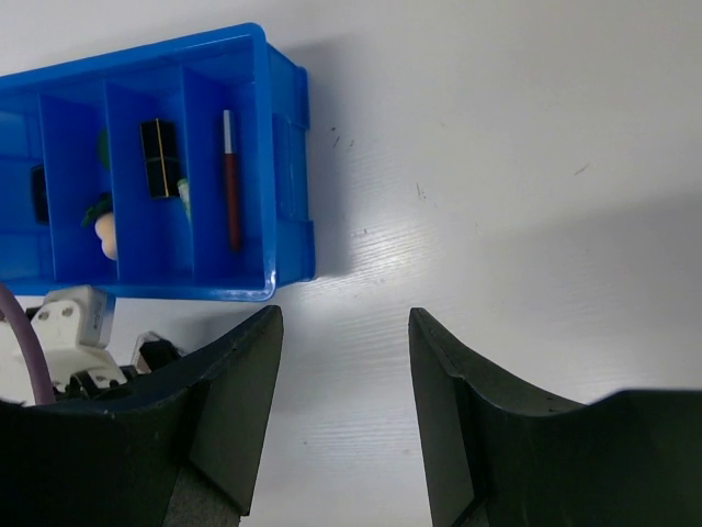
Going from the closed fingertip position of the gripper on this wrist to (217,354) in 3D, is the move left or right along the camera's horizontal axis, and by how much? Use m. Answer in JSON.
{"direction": "left", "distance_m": 0.027}

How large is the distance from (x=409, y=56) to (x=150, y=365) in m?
0.312

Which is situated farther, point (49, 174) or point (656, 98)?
point (49, 174)

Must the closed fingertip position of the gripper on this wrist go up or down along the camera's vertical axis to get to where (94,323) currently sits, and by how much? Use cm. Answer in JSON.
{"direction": "down", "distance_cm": 2.4}

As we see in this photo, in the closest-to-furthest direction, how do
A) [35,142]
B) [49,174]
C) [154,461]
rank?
[154,461]
[49,174]
[35,142]

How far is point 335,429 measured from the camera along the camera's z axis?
399 millimetres

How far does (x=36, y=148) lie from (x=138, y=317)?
8.40 inches

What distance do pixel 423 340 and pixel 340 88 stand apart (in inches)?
12.00

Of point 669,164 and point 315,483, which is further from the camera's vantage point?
point 315,483

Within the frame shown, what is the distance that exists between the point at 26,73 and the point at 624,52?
478 mm

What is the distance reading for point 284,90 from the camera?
333mm

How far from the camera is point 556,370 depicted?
13.12 inches

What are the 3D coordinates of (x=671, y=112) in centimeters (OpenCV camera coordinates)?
(21.5, -10.2, 29.5)

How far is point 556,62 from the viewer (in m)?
0.314

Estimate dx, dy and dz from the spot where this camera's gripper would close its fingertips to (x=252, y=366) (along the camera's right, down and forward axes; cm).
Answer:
(-2.2, 0.8, -3.8)

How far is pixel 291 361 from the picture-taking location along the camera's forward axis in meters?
0.406

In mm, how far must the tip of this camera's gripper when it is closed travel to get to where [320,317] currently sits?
247

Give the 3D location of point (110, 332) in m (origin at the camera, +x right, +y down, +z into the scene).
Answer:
(-0.180, 0.051, 0.306)

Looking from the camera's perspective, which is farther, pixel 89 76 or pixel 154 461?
pixel 89 76

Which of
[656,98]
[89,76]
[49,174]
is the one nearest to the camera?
[656,98]

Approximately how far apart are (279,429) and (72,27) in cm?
47.0

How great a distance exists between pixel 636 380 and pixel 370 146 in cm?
27.4

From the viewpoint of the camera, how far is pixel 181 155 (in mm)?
415

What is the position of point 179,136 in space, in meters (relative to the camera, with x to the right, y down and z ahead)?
(-0.176, -0.120, 0.415)

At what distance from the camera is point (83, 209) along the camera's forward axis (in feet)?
1.431

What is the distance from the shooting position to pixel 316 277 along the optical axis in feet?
1.278

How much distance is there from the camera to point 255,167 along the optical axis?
0.398m
